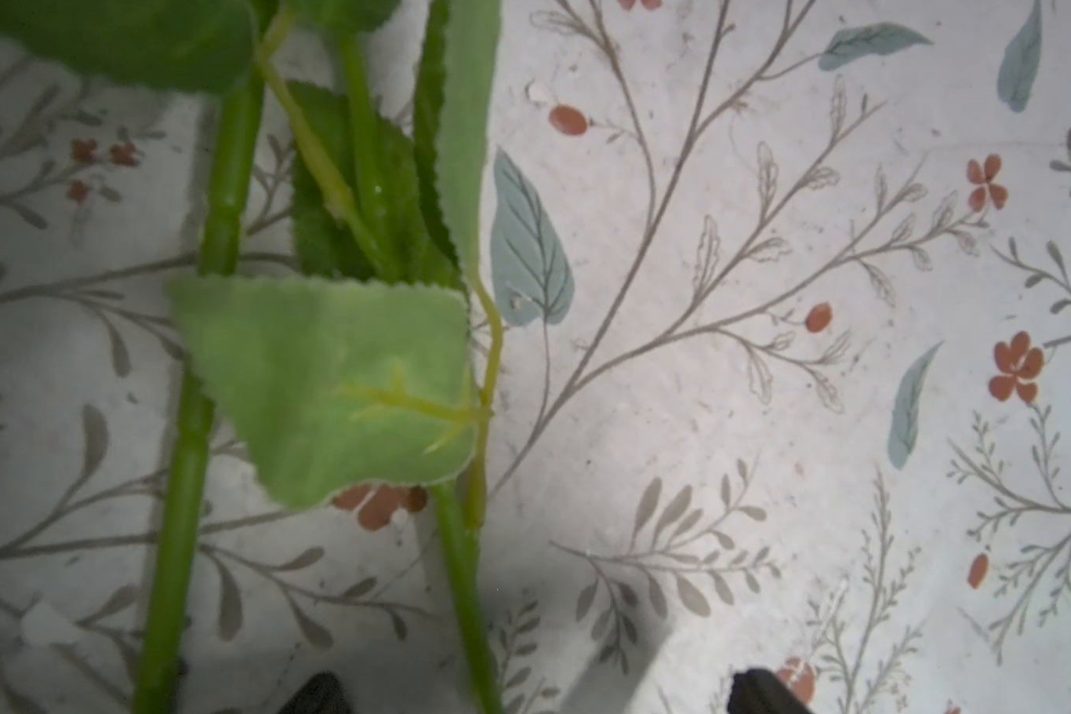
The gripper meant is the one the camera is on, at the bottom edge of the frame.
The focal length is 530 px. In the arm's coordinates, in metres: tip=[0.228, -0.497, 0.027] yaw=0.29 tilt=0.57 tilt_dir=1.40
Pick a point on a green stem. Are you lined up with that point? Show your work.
Green stem: at (481, 664)
Going straight down, the gripper lands at: (519, 668)
Gap right in the picture ≈ -0.008 m
Gap up in the picture ≈ 0.002 m
Picture right, in the arm's axes = (cos(yaw), sin(yaw)) = (cos(0.29), sin(0.29)) = (0.958, 0.286)
Picture up, in the arm's axes = (-sin(yaw), cos(yaw)) = (-0.286, 0.958)
Move = gap right * picture right + gap up * picture up = -0.008 * (0.958, 0.286) + 0.002 * (-0.286, 0.958) = (-0.008, 0.000) m
Target = tip + move = (0.228, -0.497) + (-0.008, 0.000) = (0.220, -0.497) m
Distance to move = sqrt((-0.008)^2 + 0.000^2) = 0.008 m
Lined up (within 0.02 m)? 0.008 < 0.02, so yes
